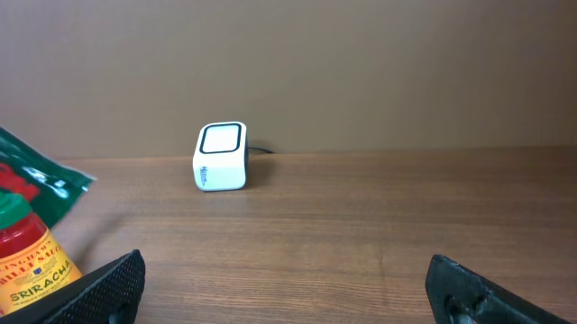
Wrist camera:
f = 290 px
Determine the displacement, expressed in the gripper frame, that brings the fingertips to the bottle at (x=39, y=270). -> 19.3 cm left / 10.1 cm down / 9.7 cm forward
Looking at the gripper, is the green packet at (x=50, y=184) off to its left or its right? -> left
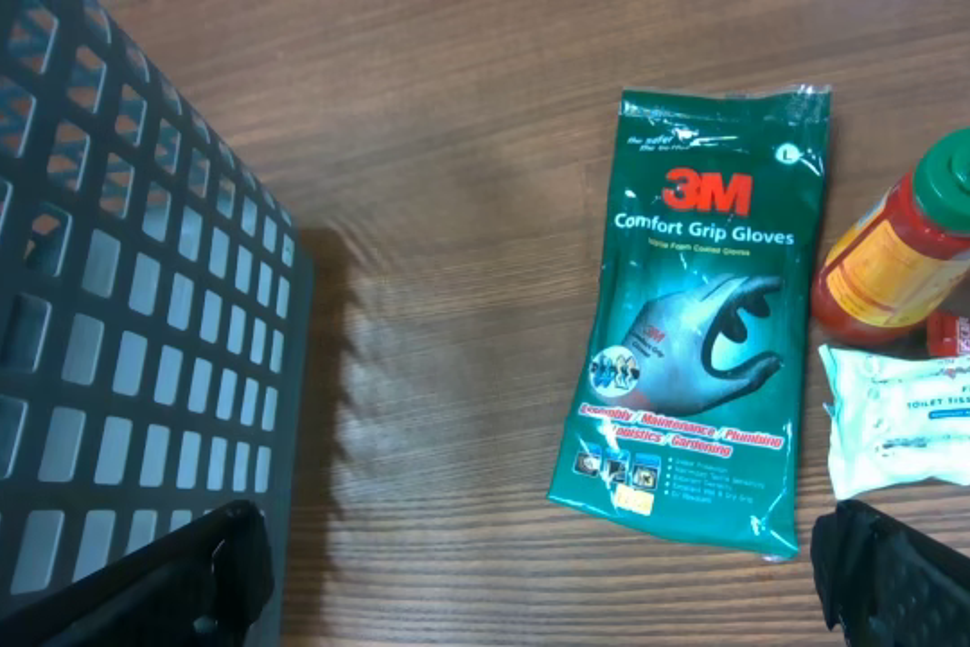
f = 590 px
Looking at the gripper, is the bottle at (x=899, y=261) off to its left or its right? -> right
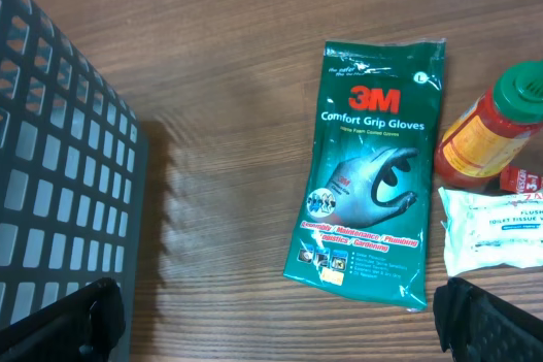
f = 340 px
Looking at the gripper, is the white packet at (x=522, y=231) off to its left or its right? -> right
